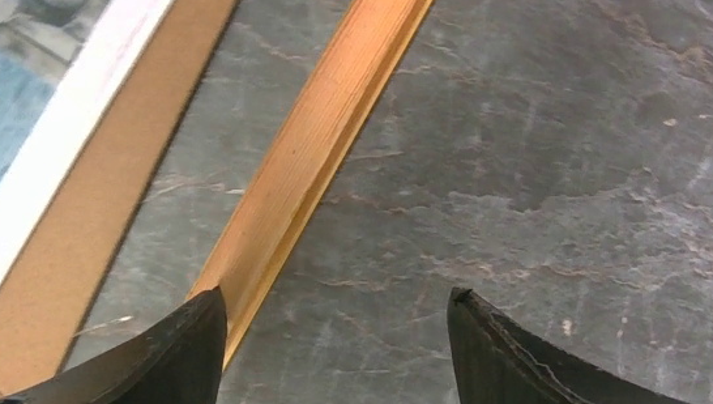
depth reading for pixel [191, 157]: 16.9 centimetres
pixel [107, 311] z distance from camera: 16.7 centimetres
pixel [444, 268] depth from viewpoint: 18.1 centimetres
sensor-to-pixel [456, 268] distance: 18.1 centimetres
